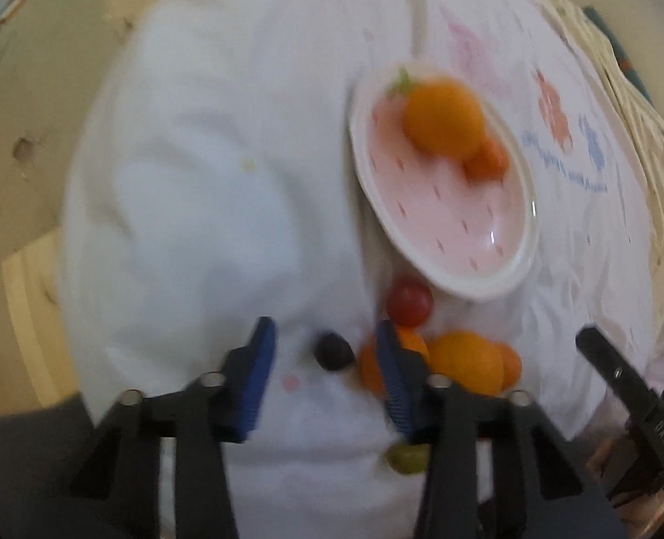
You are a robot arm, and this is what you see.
Prompt: How far does the dark grape at <333, 352> lie from the point of view of this shot?
[A] 0.080 metres
[B] 0.043 metres
[C] 0.150 metres
[D] 0.280 metres
Response: [C] 0.150 metres

Prompt: How far does the surface at <290, 129> lie from the point of view of this shot?
[A] 0.053 metres
[B] 0.153 metres
[C] 0.090 metres
[D] 0.258 metres
Response: [B] 0.153 metres

Prompt: How far does the red cherry tomato at <409, 302> lie from the point of view of this shot?
[A] 0.169 metres
[B] 0.084 metres
[C] 0.042 metres
[D] 0.021 metres
Response: [A] 0.169 metres

Prompt: How far does the surface at <463, 192> lie from the point of view of this shot?
[A] 0.217 metres
[B] 0.459 metres
Response: [A] 0.217 metres

Prompt: How far does the surface at <363, 118> lie from the point of view of this shot?
[A] 0.392 metres
[B] 0.256 metres
[C] 0.167 metres
[D] 0.109 metres
Response: [C] 0.167 metres

